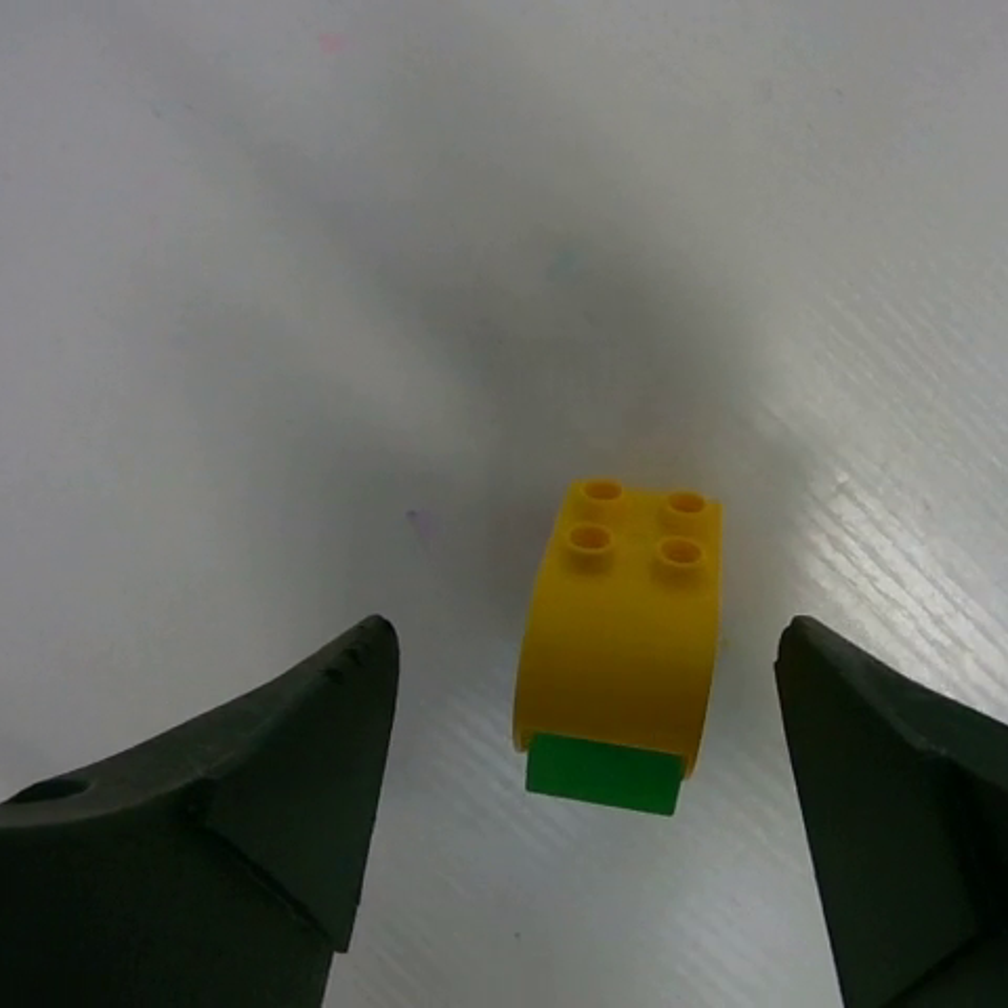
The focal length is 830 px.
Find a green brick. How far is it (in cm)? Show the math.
Position in the image: (568, 767)
Opposite edges: (527, 761), (678, 786)
Size in pixels = √((678 - 527)² + (786 - 761)²) = 153 px
Actual size ≈ 2.7 cm
Depth = focal length × actual size / size in pixels = 830 × 2.7 / 153 = 14.6 cm
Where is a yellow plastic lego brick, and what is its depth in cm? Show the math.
Position in the image: (622, 620)
Opposite edges: (532, 609), (717, 637)
Size in pixels = √((717 - 532)² + (637 - 609)²) = 187 px
Actual size ≈ 3.0 cm
Depth = focal length × actual size / size in pixels = 830 × 3.0 / 187 = 13.3 cm
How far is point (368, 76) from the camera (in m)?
0.18
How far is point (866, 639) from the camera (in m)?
0.19
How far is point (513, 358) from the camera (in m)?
0.19
